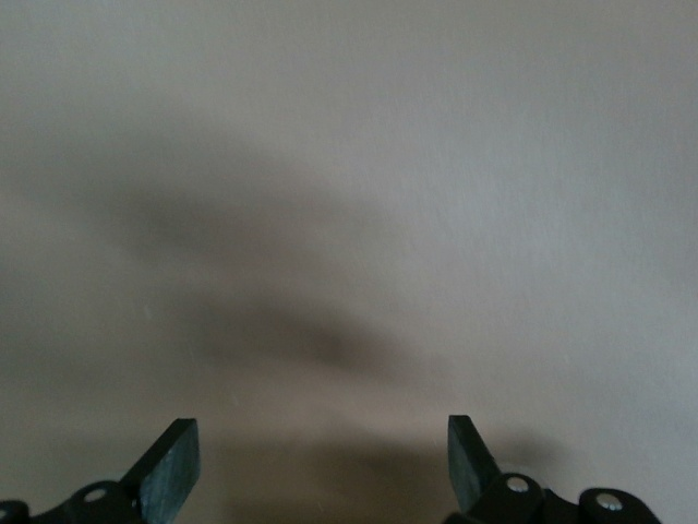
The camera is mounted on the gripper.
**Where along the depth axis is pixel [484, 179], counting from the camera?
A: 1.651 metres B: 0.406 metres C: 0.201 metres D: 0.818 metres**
C

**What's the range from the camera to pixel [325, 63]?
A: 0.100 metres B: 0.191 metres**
B

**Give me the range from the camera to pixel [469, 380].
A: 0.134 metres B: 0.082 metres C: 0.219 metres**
C

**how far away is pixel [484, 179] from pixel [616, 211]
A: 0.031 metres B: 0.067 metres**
B

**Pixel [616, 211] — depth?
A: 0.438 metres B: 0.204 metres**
B

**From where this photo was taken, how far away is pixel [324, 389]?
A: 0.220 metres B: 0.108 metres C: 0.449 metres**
A

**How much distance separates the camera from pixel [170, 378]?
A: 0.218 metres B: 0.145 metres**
A

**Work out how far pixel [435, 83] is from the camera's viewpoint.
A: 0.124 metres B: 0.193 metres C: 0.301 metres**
B

